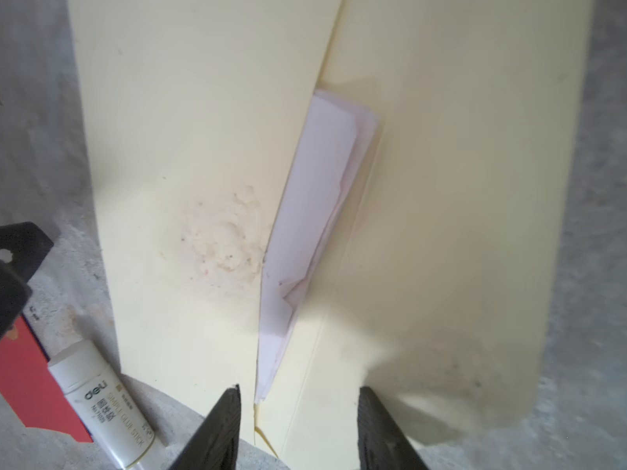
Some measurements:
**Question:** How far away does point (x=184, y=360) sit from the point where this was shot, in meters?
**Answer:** It's roughly 0.132 meters from the lens.

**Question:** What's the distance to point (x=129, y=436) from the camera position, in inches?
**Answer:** About 5.9 inches from the camera.

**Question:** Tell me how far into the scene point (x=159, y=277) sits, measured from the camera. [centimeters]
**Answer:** It's 11.9 centimeters away.

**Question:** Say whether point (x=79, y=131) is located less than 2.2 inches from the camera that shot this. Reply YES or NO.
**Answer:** NO

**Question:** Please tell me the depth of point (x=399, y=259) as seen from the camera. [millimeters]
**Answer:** Estimated at 90 millimeters.

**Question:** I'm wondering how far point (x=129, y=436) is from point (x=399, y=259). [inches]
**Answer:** Estimated: 7.6 inches.

